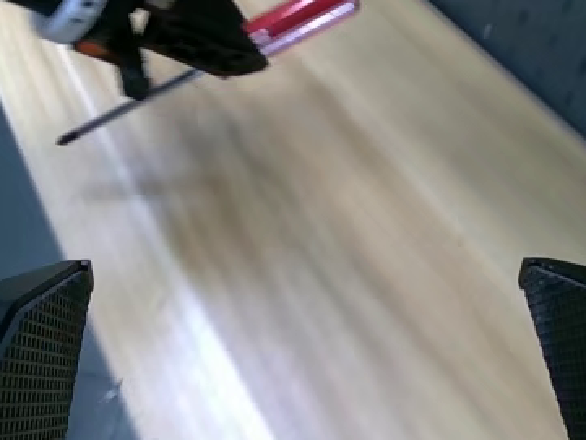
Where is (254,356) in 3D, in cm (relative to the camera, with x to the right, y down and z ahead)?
(-1.8, 6.4, 30.2)

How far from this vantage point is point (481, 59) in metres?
0.409

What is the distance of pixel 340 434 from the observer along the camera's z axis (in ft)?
0.919

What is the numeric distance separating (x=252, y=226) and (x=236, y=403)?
9.7 centimetres

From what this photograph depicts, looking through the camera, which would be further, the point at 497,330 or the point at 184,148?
the point at 184,148

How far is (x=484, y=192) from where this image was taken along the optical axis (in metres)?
0.350

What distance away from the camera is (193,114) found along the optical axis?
39.4cm

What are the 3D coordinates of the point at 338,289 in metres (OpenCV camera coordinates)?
(0.022, 0.035, 0.320)

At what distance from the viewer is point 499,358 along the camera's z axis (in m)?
0.297

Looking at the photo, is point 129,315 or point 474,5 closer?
point 129,315

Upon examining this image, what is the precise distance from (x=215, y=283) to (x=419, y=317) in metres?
0.102

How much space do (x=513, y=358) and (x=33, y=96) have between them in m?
0.326

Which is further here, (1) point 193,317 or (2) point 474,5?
(2) point 474,5

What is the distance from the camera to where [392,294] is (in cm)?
31.7

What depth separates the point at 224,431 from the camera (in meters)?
0.282

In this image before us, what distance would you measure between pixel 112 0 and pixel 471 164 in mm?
208

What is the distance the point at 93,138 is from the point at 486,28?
0.251 m

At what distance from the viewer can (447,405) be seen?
0.285 metres

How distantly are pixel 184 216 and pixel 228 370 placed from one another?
94mm

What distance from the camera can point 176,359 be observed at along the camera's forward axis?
0.302 m

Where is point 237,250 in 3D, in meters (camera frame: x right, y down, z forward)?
(-0.029, 0.016, 0.336)
